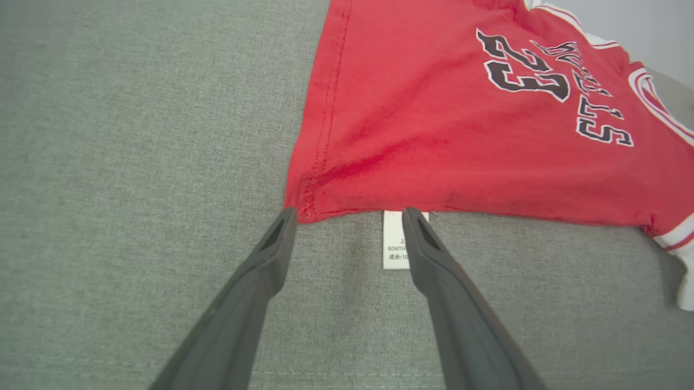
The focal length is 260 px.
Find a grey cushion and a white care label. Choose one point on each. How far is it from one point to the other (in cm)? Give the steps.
Grey cushion: at (153, 87), depth ~ 14.7 cm
White care label: at (396, 261), depth ~ 13.6 cm
Gap across the image ~ 16.6 cm
Depth gap = 14.7 - 13.6 = 1.1 cm
Straight-line distance = sqrt(gap across the image**2 + depth gap**2) = sqrt(16.6**2 + 1.1**2) = 16.6 cm
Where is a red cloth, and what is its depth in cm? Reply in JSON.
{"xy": [449, 128], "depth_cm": 17.3}
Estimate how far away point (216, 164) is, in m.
0.136
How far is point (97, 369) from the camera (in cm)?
9.9
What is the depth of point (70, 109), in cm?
13.3
